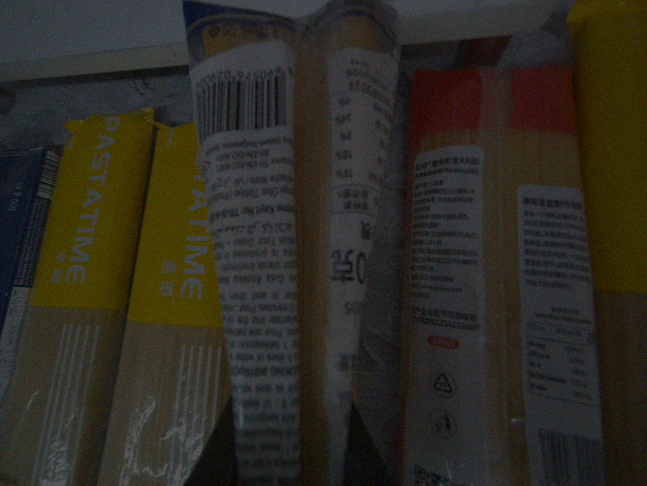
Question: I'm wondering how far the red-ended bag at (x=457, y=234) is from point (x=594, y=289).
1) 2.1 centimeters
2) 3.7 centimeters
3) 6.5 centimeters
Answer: 3

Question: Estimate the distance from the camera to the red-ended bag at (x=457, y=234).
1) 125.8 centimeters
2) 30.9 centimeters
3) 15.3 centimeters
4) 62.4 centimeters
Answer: 3

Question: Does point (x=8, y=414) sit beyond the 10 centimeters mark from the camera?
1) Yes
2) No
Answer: 1

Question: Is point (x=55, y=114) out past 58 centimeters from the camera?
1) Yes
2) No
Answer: 2

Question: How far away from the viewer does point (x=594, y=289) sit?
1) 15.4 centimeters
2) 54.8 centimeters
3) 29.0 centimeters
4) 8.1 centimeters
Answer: 1

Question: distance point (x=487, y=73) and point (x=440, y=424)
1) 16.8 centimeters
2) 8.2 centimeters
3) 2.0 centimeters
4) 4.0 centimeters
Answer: 1

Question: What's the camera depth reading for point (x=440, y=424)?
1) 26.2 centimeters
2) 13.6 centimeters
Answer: 2

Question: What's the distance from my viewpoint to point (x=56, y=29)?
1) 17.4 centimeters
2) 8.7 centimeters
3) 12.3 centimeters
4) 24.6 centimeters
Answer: 1

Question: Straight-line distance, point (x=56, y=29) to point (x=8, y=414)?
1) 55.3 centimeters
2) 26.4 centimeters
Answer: 2

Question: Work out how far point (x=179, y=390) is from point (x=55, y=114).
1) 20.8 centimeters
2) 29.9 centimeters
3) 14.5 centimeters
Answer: 2

